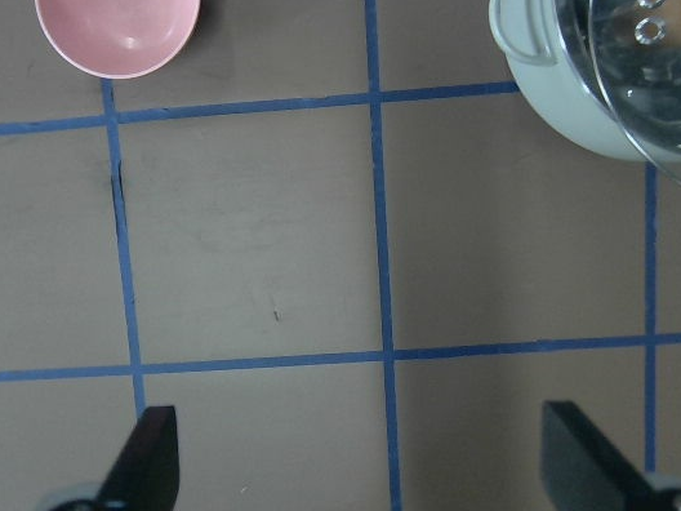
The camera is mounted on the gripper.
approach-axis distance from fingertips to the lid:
31.3 cm
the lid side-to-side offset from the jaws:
right 25.2 cm
